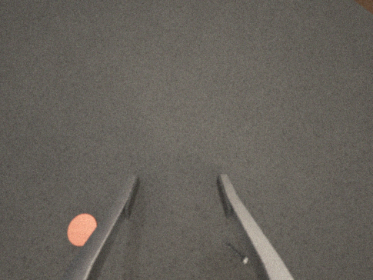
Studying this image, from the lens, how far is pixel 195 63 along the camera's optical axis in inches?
8.03

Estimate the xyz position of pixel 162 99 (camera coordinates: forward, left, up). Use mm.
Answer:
(190, 26, 45)

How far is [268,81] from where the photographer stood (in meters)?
0.199

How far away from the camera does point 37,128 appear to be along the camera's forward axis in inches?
6.98

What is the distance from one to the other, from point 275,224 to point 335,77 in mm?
179

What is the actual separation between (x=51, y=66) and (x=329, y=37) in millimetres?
343

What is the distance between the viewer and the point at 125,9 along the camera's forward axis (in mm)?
227

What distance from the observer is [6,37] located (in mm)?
209

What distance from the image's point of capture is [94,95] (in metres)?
0.189

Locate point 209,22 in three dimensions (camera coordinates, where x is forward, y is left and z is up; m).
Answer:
(0.223, -0.030, 0.155)

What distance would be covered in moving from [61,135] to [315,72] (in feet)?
0.941

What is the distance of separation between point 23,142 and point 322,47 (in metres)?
0.354

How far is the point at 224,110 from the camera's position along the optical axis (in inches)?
7.39

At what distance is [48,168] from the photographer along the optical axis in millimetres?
167

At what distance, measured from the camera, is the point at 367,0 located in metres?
1.250

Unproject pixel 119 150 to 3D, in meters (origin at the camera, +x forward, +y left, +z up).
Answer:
(0.173, 0.066, -0.009)
